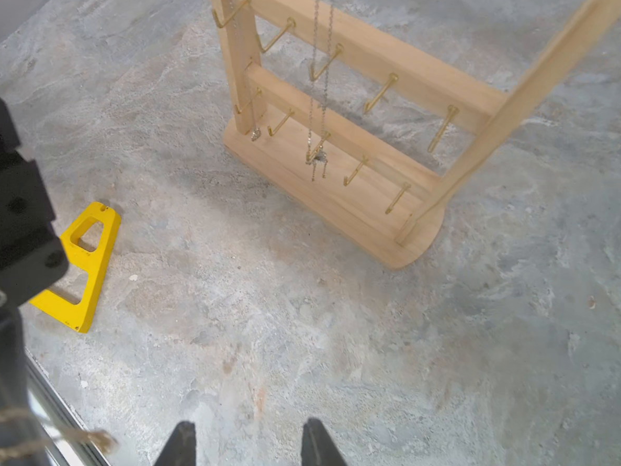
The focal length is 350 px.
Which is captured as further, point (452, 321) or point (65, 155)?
point (65, 155)

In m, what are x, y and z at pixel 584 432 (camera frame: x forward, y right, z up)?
(0.348, 0.228, -0.158)

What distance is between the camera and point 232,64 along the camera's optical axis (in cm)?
31.4

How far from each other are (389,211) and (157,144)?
287 millimetres

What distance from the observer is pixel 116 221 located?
37.7cm

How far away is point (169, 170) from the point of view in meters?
0.41

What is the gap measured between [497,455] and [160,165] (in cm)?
43.4

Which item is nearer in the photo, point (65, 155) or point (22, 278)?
point (22, 278)

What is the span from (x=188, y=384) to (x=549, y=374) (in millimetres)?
333

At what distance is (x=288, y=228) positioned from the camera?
0.39 m

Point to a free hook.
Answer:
[381, 91]

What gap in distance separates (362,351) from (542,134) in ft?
0.96

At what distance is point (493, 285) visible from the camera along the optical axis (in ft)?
1.25

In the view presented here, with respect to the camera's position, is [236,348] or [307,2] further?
[236,348]

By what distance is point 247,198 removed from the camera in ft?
1.31

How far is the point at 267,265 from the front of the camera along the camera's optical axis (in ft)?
1.24

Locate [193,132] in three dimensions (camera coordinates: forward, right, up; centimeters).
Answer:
(42.4, -15.0, 11.7)

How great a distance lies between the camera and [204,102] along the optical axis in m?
0.44
